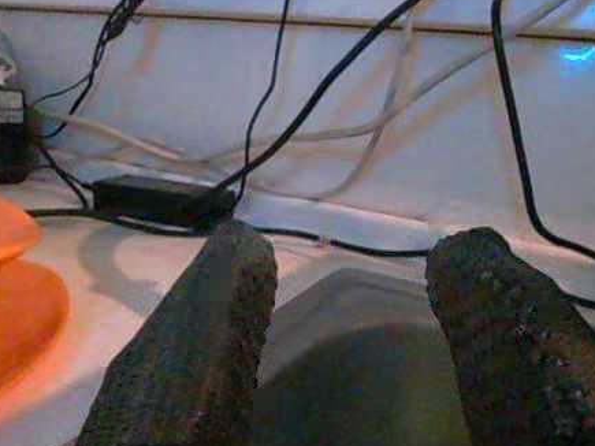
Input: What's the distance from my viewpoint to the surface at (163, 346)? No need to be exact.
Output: Approximately 7 centimeters.
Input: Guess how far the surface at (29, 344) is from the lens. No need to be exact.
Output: Approximately 27 centimeters.
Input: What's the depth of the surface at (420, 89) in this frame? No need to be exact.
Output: Approximately 41 centimeters.
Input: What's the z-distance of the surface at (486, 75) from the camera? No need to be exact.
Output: Approximately 43 centimeters.
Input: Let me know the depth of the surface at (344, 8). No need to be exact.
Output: Approximately 46 centimeters.
